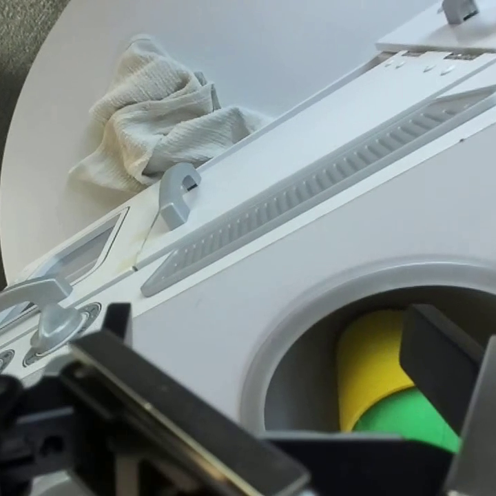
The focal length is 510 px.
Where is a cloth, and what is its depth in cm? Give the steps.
Position in the image: (167, 122)
Edges: (126, 190), (203, 76)
Size in the image = √((203 - 126)² + (190 - 76)²) = 138 px
Actual size ≈ 16.9 cm
Distance from the camera = focal length × actual size / size in the image = 510 × 16.9 / 138 = 62.5 cm
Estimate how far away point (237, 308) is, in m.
0.235
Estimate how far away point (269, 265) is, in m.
0.225
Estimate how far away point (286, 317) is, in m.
0.233
